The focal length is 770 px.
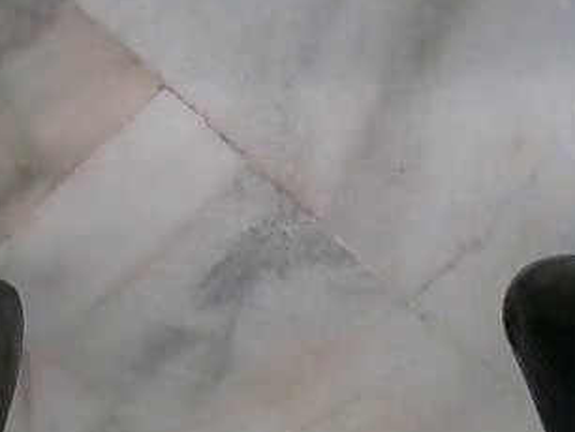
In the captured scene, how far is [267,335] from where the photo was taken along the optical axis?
0.666 m

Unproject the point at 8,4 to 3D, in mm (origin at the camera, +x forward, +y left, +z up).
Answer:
(737, 276, 209)

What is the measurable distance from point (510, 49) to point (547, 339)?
1.832 ft

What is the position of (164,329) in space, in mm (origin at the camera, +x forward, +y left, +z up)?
(692, 114, -106)

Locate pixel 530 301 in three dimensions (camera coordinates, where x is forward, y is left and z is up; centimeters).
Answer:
(9.8, -3.0, -1.1)

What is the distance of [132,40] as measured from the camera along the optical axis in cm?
69.7

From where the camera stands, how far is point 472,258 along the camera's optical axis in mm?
621

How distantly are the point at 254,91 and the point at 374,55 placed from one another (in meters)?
0.106

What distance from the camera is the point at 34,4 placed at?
2.387 feet

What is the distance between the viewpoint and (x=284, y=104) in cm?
66.0

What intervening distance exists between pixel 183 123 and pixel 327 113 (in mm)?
132

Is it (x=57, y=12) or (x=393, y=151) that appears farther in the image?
(x=57, y=12)

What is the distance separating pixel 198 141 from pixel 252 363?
0.204 m

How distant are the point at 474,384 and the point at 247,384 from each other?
0.634 ft

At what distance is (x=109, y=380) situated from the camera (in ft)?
2.326

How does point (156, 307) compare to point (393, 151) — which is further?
point (156, 307)

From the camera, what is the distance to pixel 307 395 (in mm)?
657

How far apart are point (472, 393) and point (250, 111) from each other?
0.983ft

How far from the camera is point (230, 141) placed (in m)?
0.673

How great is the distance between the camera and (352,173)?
645 millimetres
